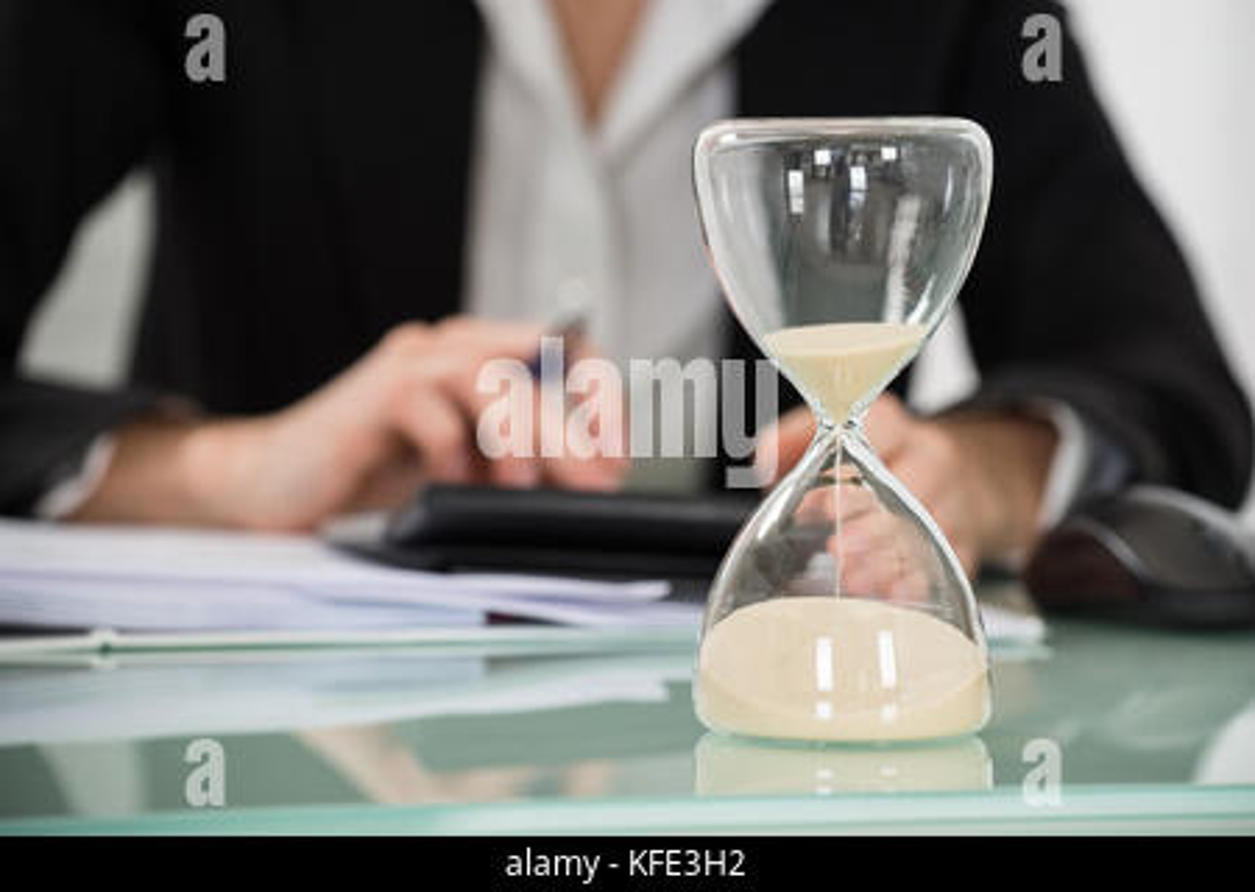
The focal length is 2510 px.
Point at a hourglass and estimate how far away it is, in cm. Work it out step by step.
Pixel: (840, 514)
Edge pixels: (840, 124), (840, 737)
Span in pixels = 737 − 124 = 613 px
True span ≈ 15.0 cm
Depth = focal length × true span ÷ span in pixels = 2510 × 15.0 ÷ 613 = 61.4 cm
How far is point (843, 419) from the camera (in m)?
0.632
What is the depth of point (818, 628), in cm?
61.8
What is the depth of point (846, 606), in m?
0.620
